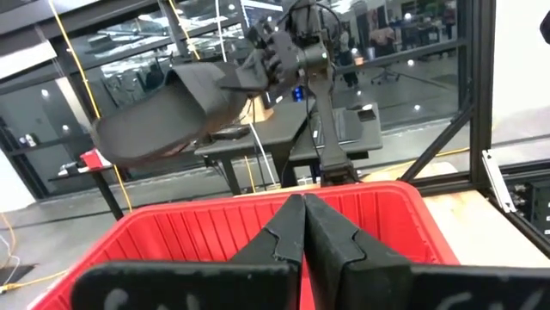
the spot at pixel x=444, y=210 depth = 0.69m
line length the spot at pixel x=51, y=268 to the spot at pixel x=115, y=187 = 1.25m
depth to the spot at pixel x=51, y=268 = 2.38m
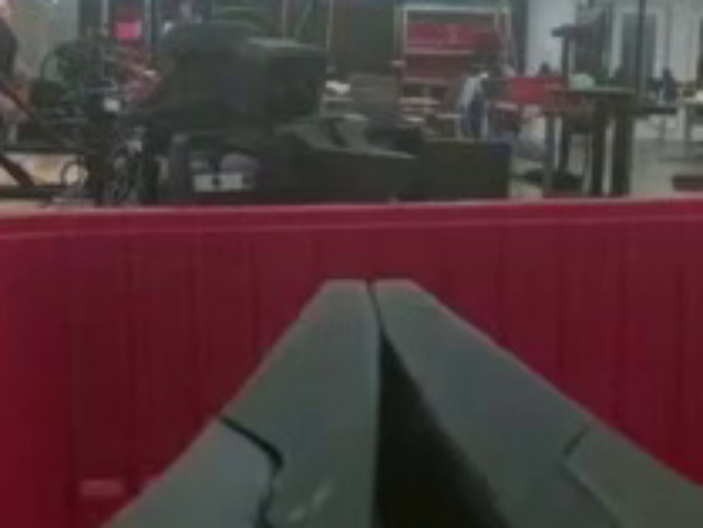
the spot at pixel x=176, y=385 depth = 0.56m
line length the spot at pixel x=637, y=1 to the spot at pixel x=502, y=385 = 6.05m
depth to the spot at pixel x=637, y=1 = 5.79m
